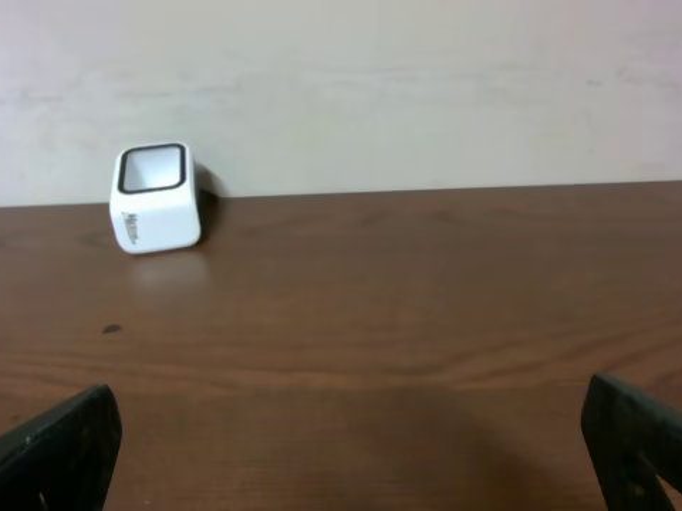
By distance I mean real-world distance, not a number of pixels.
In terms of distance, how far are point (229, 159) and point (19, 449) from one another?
1.804 ft

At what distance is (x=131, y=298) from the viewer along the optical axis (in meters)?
0.430

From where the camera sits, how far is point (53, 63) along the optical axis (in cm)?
53.3

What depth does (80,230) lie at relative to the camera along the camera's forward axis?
0.561 m

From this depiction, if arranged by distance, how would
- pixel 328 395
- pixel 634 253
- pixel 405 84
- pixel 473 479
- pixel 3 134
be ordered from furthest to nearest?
pixel 3 134 > pixel 405 84 > pixel 634 253 > pixel 328 395 > pixel 473 479

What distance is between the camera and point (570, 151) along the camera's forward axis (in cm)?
56.6

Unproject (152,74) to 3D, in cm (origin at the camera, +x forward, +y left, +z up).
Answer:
(53.6, 22.0, 21.2)

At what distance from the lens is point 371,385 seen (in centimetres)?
32.2

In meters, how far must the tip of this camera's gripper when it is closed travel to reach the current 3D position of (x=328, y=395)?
0.230

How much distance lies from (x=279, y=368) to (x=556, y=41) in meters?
0.455

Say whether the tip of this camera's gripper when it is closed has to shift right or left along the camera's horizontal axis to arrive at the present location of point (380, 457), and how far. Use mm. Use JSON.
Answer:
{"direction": "right", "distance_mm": 23}

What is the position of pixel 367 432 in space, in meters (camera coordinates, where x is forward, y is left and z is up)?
(0.289, -0.017, -0.111)

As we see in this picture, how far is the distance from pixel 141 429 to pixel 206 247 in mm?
238

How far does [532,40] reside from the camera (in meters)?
0.501

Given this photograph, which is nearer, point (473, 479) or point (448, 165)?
point (473, 479)

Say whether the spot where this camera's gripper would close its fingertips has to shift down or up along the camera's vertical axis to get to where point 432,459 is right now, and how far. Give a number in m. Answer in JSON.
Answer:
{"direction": "down", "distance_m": 0.085}

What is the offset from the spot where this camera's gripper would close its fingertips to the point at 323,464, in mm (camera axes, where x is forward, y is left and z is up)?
(176, 11, -89)

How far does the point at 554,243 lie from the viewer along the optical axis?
1.542 ft

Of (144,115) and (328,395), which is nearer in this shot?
(328,395)

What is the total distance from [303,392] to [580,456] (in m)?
0.175

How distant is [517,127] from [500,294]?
0.253 m

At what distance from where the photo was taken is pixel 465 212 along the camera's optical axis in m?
0.542

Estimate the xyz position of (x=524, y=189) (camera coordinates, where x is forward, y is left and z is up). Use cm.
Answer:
(58.8, -23.6, 8.5)

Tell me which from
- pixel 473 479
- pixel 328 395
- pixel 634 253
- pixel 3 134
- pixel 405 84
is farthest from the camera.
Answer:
pixel 3 134

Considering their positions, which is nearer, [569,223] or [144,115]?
[569,223]

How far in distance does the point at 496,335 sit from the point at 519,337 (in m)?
0.017

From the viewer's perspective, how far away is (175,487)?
264 millimetres
